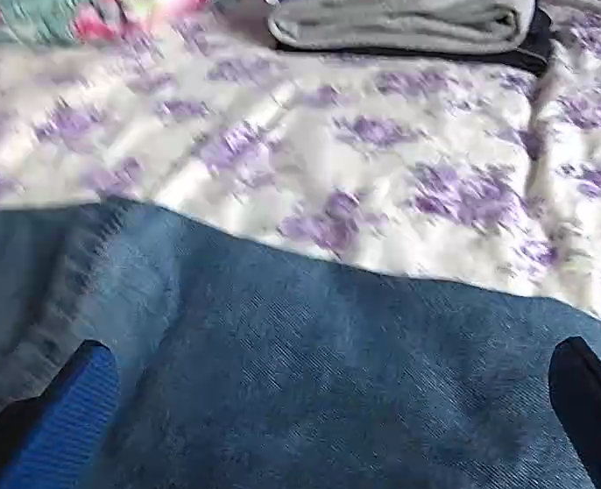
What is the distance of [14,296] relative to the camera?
0.194 metres

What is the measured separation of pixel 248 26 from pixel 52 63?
0.227m

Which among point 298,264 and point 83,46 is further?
point 83,46

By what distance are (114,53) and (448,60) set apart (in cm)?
32.5

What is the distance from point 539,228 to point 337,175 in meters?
0.110

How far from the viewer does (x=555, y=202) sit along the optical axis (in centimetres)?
25.6

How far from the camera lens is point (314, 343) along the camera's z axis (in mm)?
166

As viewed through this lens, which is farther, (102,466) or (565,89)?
(565,89)

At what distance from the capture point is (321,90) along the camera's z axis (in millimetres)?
402

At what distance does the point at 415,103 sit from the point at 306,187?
128 mm

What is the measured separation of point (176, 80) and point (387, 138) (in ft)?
0.728

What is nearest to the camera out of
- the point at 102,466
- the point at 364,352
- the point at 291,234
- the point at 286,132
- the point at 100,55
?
the point at 102,466

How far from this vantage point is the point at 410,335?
0.164m

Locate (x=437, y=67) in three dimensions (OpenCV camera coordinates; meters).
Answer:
(0.114, -0.147, 0.422)

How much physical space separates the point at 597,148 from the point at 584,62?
192 mm

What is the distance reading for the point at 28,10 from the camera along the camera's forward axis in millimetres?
581

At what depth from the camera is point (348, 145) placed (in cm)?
32.0

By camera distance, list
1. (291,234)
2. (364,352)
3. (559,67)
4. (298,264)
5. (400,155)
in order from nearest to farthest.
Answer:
(364,352)
(298,264)
(291,234)
(400,155)
(559,67)

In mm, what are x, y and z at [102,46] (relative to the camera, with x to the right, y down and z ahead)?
(-214, -206, 522)

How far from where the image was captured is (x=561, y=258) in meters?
0.223

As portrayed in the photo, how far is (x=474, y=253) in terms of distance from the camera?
22.8 centimetres

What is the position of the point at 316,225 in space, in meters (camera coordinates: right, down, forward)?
(0.008, -0.009, 0.253)
